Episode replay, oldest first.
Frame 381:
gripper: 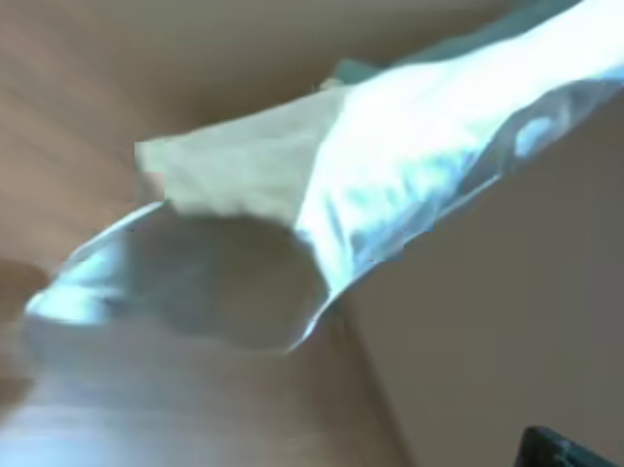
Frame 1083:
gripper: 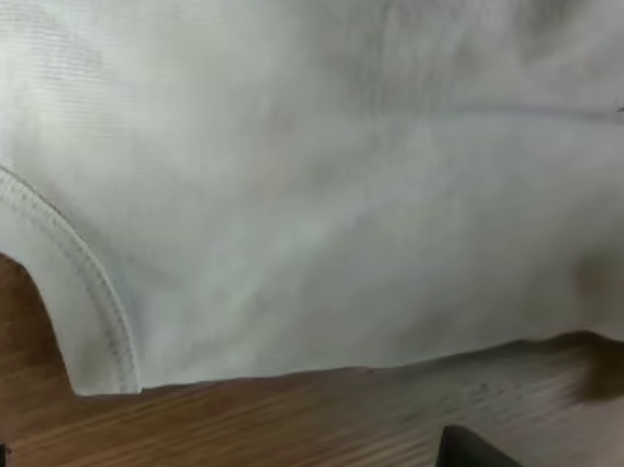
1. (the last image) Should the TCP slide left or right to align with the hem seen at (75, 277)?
left
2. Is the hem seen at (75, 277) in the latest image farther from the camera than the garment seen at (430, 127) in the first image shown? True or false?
False
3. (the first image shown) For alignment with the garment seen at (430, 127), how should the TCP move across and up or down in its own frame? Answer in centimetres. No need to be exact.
7 to the right; 1 up
